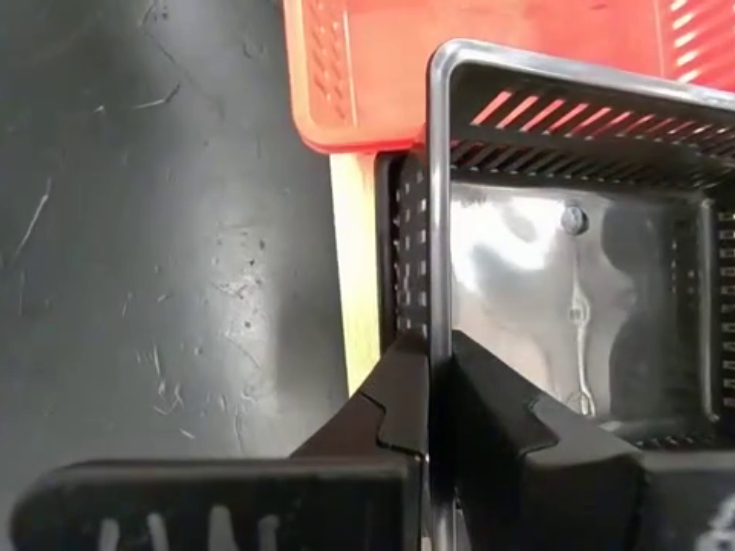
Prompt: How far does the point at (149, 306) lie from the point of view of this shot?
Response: ~0.243 m

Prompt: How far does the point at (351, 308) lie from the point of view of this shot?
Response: ~0.205 m

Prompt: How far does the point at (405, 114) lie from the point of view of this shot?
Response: ~0.222 m

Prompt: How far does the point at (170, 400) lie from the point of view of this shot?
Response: ~0.241 m

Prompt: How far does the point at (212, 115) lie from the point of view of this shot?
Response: ~0.246 m

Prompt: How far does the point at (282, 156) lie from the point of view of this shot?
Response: ~0.247 m

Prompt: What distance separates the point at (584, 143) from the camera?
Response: ~0.143 m

